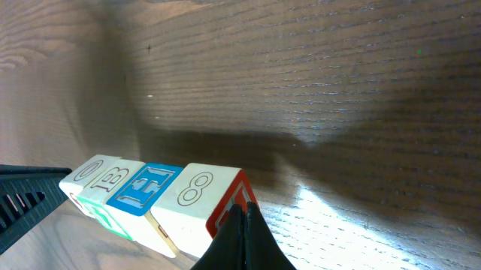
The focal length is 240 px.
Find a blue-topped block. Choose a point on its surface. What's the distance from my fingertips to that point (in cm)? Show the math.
Where the fingertips would meet: pixel (237, 223), depth ≈ 9.5 cm
Blue-topped block: pixel (132, 199), depth ≈ 11.1 cm
Ahead = object depth - fingertip depth = 11.1 - 9.5 = 1.6 cm
Right of the fingertips ≈ -4.8 cm
Down from the fingertips ≈ -0.5 cm
Total distance = sqrt(ahead^2 + right^2 + down^2) = sqrt(1.6^2 + (-4.8)^2 + (-0.5)^2) = 5.1 cm
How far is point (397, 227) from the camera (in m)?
0.093
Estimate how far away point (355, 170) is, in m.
0.101
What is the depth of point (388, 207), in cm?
9.5
